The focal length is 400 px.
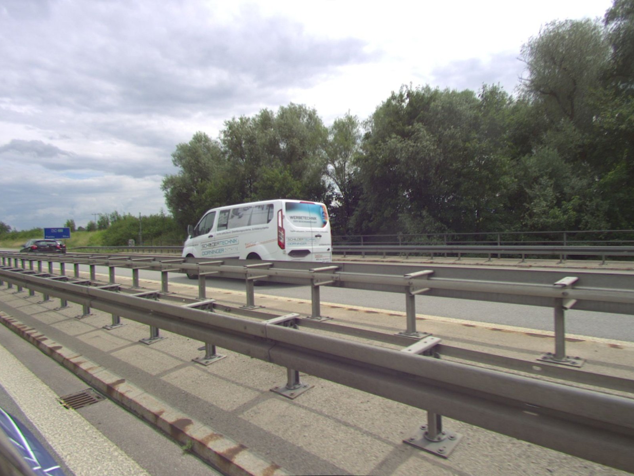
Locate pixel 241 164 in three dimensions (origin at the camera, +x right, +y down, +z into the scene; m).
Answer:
(-7.11, -6.85, 37.93)

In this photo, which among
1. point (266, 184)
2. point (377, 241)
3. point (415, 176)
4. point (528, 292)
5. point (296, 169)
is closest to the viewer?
point (528, 292)

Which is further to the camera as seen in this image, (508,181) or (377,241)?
(508,181)

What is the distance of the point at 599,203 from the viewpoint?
22.8 meters

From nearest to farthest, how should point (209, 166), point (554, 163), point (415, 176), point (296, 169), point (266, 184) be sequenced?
point (415, 176) → point (554, 163) → point (266, 184) → point (296, 169) → point (209, 166)

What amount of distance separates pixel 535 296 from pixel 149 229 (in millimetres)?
55564

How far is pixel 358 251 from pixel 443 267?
10.2ft

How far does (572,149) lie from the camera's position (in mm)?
26896

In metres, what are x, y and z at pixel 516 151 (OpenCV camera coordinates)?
(14.31, -6.03, 27.73)

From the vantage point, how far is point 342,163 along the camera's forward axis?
34.1 m

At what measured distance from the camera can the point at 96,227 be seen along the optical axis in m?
76.8

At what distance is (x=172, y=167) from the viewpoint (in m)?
51.9

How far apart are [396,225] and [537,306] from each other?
408cm

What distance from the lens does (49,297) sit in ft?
30.8

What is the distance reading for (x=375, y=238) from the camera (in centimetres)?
706

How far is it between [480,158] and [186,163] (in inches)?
1364

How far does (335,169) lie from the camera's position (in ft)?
110

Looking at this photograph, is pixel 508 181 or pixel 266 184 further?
pixel 266 184

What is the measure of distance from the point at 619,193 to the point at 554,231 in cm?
1161

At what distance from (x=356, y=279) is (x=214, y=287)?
228 inches

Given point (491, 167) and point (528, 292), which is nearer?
point (528, 292)

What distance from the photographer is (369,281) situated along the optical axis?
411cm

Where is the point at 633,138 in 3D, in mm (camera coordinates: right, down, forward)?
(21561, -6576, 26080)
